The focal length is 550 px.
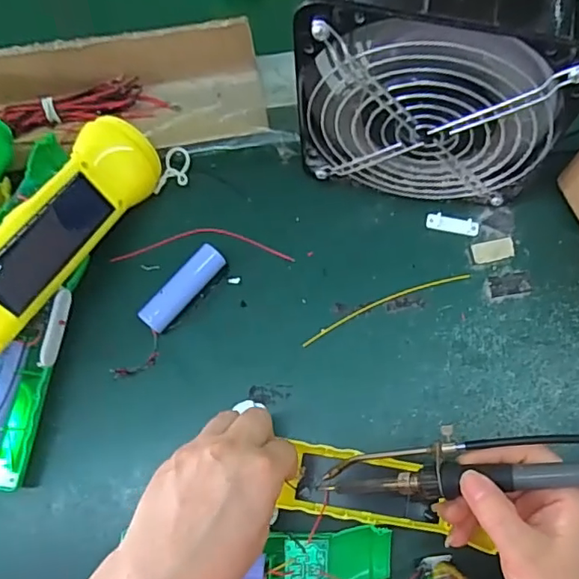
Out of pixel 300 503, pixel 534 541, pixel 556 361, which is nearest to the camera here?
pixel 534 541

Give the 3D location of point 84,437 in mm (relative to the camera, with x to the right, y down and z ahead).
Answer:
(-131, 99, 363)

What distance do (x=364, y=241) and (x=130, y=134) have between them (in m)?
0.164

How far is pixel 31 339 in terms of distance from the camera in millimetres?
354

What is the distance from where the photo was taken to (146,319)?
37.1 centimetres

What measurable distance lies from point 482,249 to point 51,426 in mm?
313

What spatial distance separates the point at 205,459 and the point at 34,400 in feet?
0.507

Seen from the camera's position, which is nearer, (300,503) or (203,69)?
(300,503)

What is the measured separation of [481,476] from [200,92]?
1.082ft

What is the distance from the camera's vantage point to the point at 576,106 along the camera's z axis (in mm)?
292

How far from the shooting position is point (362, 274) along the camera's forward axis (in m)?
0.387

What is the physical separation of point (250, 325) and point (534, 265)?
206 mm

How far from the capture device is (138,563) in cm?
23.6

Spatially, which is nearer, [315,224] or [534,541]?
[534,541]

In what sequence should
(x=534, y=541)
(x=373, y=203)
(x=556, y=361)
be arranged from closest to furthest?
(x=534, y=541) < (x=556, y=361) < (x=373, y=203)

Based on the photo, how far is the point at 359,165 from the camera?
1.224 ft

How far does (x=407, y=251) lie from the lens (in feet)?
1.282

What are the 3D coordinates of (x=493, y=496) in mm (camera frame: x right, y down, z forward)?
(108, 109, 262)

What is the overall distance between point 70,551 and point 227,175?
27.4 cm

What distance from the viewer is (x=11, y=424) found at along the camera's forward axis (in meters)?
0.354

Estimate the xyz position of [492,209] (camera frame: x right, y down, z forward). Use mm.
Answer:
(149, -55, 396)

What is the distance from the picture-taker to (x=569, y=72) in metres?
0.268
